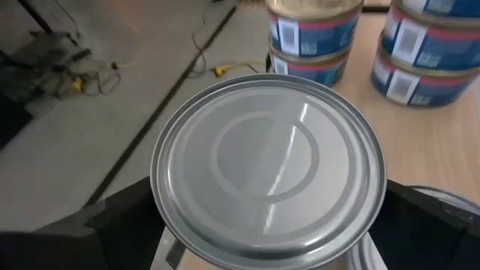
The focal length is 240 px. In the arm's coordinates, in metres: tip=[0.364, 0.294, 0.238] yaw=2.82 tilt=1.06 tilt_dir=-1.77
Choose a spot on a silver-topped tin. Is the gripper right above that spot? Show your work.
Silver-topped tin: at (268, 159)
Going straight down, the gripper lands at: (264, 180)
Gap right in the picture ≈ 0.004 m
Gap up in the picture ≈ -0.003 m
Picture right, in the arm's axes = (cos(yaw), sin(yaw)) = (cos(2.82), sin(2.82)) = (-0.949, 0.316)
Picture up, in the arm's axes = (-sin(yaw), cos(yaw)) = (-0.316, -0.949)
Move = gap right × picture right + gap up × picture up = 0.004 × (-0.949, 0.316) + (-0.003) × (-0.316, -0.949) = (-0.003, 0.004) m
New position = tip + move = (0.364, 0.294) + (-0.003, 0.004) = (0.361, 0.298) m
Length of the move = √((-0.003)² + 0.004²) = 0.005 m
Lined up (within 0.02 m)? 0.005 < 0.02, so yes
